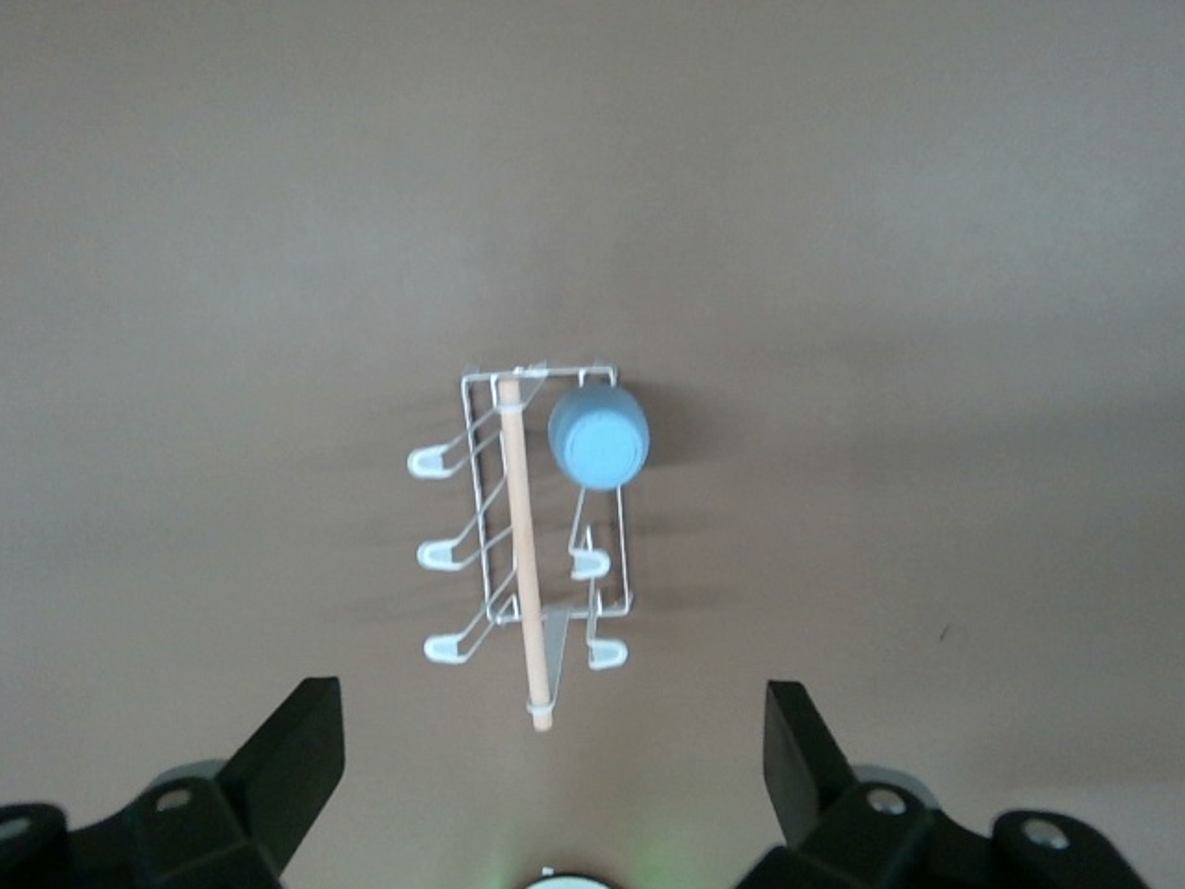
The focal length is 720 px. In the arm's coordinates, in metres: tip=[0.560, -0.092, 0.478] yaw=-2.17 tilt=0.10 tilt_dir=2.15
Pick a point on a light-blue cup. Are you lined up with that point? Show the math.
Light-blue cup: pixel (600, 432)
Going straight down, the gripper lands at: (600, 460)
Error right in the picture ≈ 0.001 m
Error up in the picture ≈ 0.019 m
Picture right, in the arm's axes = (cos(yaw), sin(yaw)) = (cos(-2.17), sin(-2.17)) = (-0.564, -0.826)
Picture up, in the arm's axes = (-sin(yaw), cos(yaw)) = (0.826, -0.564)
Move = error right × picture right + error up × picture up = 0.001 × (-0.564, -0.826) + 0.019 × (0.826, -0.564) = (0.015, -0.012) m
Target = tip + move = (0.560, -0.092) + (0.015, -0.012) = (0.575, -0.104) m
Length of the move = √(0.015² + (-0.012)²) = 0.019 m
Lined up (within 0.02 m)? 0.019 < 0.02, so yes
